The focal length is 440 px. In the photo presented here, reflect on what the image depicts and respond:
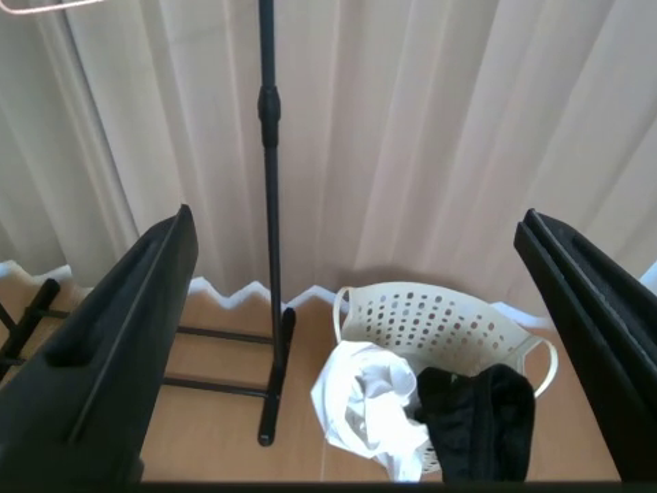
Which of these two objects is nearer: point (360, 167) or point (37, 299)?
point (360, 167)

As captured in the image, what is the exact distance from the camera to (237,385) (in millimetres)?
1250

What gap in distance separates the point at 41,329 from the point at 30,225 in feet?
1.028

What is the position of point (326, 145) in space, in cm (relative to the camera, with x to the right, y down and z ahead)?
(-0.4, -24.4, 108.5)

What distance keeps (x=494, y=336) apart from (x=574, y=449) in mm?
425

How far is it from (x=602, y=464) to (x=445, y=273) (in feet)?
2.140

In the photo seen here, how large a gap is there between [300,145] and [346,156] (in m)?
0.118

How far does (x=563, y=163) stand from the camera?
1.021 metres

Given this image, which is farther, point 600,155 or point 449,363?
point 449,363

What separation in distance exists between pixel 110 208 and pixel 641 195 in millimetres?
1333

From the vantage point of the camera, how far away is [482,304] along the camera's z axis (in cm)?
109.9

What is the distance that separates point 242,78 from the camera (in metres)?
0.945

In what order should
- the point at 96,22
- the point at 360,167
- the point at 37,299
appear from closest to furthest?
the point at 96,22 → the point at 360,167 → the point at 37,299

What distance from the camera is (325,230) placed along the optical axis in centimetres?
129.9

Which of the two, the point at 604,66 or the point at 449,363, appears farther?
the point at 449,363

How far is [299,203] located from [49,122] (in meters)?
0.612

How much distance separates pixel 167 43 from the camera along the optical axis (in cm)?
85.7

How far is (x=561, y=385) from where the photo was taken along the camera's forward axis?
133.9cm

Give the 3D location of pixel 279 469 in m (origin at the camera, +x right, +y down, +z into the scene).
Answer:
(-0.121, 0.555, 1.106)

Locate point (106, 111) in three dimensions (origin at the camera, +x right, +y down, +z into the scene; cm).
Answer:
(-48.1, -29.2, 95.8)

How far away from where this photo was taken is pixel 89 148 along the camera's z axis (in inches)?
40.47

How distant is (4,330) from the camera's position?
130.9cm

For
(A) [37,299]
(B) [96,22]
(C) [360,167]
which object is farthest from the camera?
(A) [37,299]
